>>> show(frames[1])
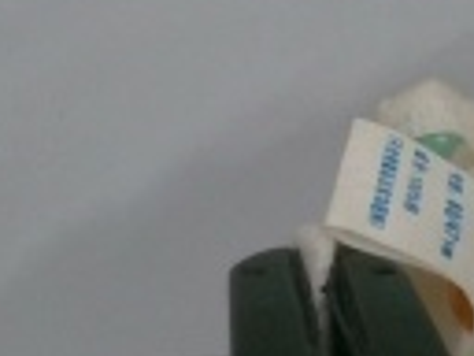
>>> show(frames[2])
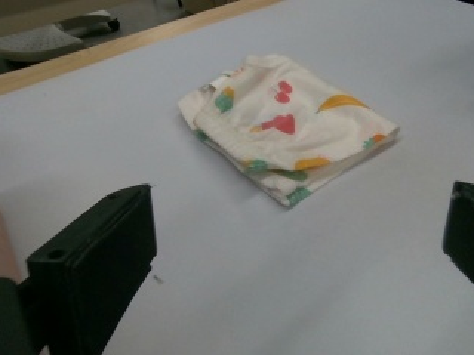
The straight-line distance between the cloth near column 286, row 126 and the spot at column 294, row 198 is 72 mm.
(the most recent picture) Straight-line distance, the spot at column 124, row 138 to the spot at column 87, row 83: 114 mm.
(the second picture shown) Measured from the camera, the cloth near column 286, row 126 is 276 mm away.
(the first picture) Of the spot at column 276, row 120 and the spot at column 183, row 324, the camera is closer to the spot at column 183, row 324.
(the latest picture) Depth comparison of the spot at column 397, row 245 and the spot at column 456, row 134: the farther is the spot at column 456, row 134.
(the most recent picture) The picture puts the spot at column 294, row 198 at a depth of 237 mm.
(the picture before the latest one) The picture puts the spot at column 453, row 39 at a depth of 210 mm.
